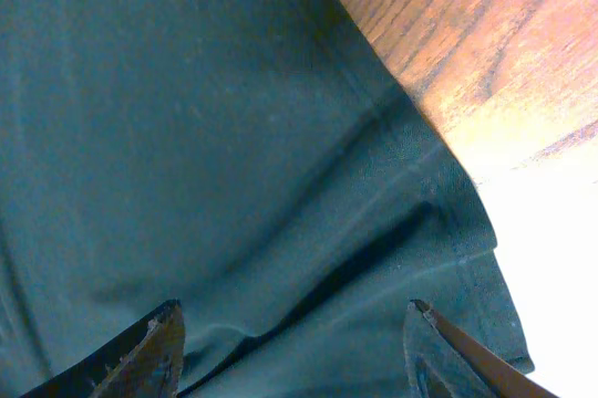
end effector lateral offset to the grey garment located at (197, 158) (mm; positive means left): 60
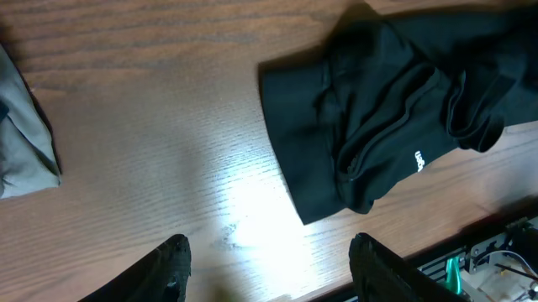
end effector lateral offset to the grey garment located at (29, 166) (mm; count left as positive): 206
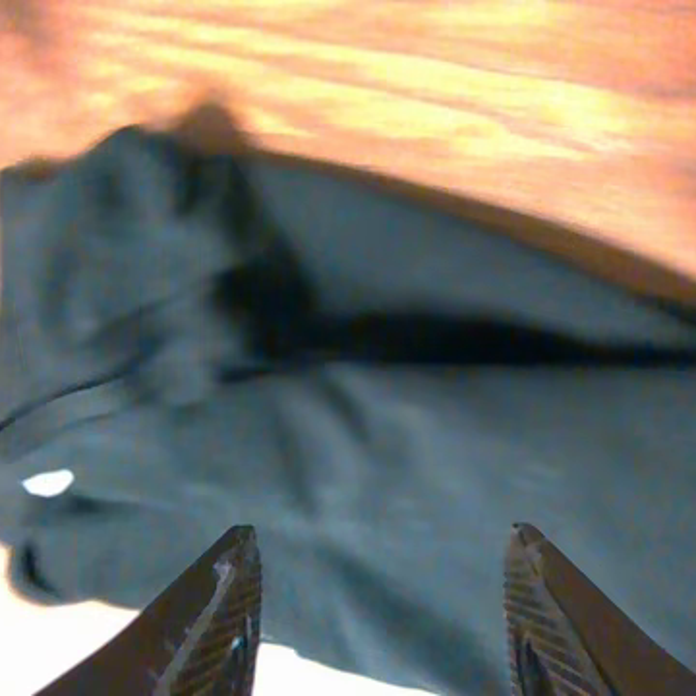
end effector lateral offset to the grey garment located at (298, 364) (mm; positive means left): 30
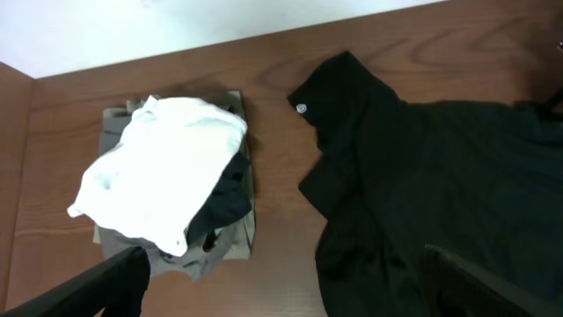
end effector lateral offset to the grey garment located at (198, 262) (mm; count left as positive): 129
